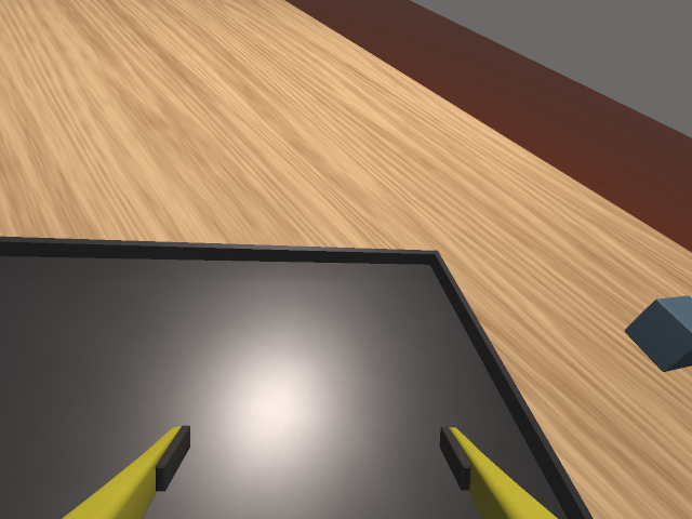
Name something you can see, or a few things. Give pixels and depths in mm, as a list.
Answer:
- block (665, 332): 259 mm

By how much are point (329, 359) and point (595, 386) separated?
0.151 metres

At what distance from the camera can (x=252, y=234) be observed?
0.867 ft

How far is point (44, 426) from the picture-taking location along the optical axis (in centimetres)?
15.3

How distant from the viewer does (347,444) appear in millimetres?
176

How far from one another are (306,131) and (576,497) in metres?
0.325

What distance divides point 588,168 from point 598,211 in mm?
2349

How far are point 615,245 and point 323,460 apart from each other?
1.063ft

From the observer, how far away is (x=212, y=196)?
0.927 ft

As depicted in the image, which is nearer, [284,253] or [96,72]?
[284,253]

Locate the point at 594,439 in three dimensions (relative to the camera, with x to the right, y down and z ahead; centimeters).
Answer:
(12.1, 8.8, 21.2)

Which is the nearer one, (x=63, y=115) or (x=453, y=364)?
(x=453, y=364)

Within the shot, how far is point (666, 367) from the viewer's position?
0.851 ft

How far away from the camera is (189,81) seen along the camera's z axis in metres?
0.405

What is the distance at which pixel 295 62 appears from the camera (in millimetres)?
520

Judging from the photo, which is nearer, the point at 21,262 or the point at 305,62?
the point at 21,262

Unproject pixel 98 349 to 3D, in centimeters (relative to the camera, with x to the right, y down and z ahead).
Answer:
(-10.2, 3.7, 18.0)

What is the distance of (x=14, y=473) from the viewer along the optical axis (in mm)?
141
